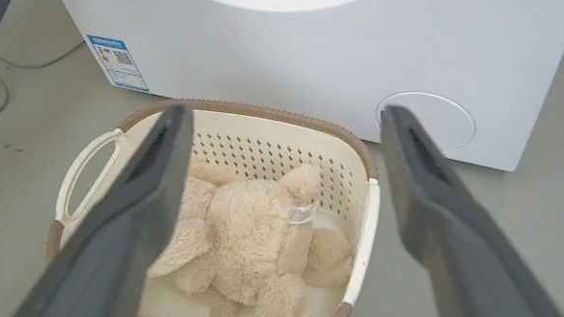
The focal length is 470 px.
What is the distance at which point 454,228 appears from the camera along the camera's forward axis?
0.270 ft

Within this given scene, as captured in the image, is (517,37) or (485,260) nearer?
(485,260)

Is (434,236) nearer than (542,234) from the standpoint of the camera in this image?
Yes

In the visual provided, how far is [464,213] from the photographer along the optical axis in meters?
0.085

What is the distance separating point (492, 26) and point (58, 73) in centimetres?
74.7

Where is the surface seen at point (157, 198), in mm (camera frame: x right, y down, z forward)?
(-23, 7, 87)

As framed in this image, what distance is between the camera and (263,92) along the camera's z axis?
621mm

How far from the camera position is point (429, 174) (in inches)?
3.66

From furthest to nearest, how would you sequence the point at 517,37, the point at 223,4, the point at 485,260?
the point at 223,4
the point at 517,37
the point at 485,260

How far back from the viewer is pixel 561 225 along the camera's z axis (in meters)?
0.565

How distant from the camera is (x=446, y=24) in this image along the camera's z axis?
43.3 cm

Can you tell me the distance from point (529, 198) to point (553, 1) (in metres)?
0.286

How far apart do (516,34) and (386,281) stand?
298 mm

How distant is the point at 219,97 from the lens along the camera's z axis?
0.668 metres

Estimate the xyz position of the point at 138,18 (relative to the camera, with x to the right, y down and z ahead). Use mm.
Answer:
(-187, -181, 593)

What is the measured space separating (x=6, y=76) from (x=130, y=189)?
0.947m

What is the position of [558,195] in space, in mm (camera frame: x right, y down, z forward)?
(336, 44, 586)

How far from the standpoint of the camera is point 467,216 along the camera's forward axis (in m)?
0.084

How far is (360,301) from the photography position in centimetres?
54.4

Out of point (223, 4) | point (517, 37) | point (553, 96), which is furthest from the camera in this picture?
point (553, 96)

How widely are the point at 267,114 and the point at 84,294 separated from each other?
45.6cm

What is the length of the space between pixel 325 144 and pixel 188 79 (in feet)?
0.834

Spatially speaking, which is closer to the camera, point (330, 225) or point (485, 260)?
point (485, 260)
